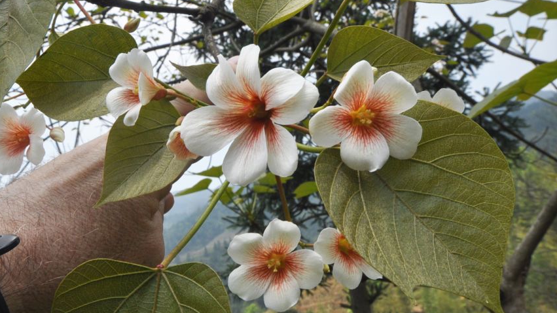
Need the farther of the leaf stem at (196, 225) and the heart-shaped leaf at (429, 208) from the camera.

leaf stem

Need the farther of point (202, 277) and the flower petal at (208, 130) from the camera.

point (202, 277)

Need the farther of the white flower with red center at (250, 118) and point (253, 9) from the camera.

point (253, 9)

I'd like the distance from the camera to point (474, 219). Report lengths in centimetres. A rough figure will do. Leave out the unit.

25

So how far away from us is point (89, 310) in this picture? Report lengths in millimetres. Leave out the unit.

289

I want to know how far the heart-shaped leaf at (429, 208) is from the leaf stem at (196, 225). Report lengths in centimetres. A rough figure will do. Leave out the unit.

13

